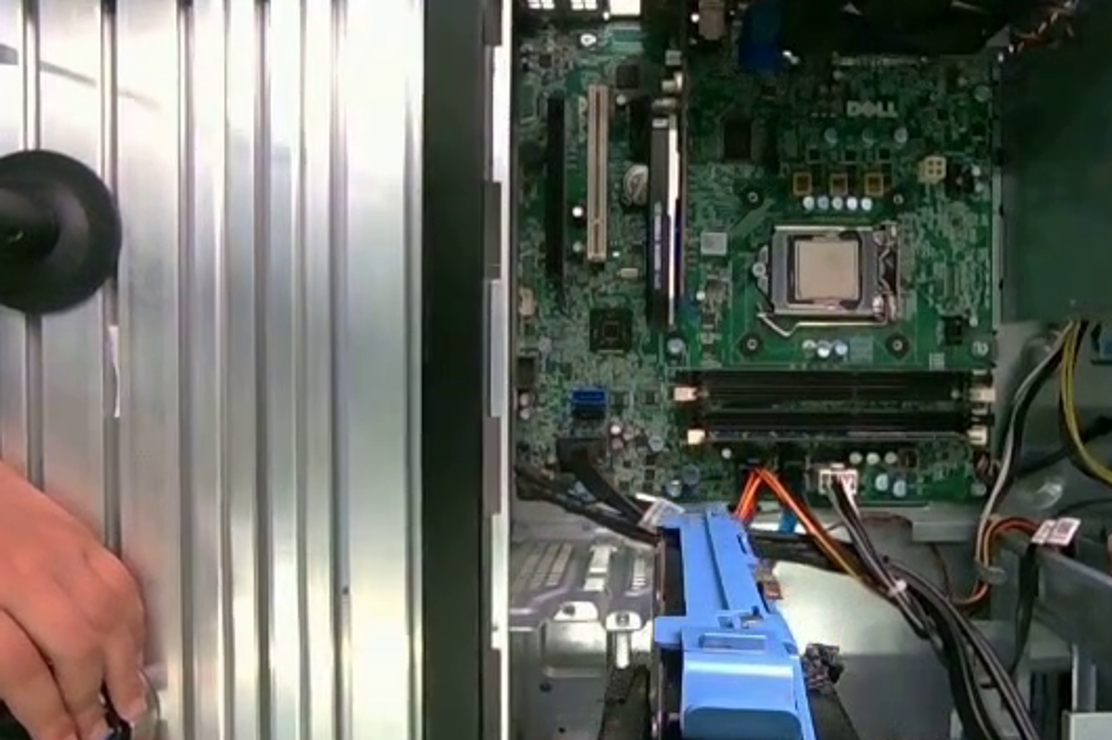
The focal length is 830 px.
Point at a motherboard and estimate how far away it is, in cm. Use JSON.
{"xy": [758, 273], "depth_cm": 41.8}
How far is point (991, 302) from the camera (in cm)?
42.6
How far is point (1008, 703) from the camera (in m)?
0.338
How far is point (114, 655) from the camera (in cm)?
40.2
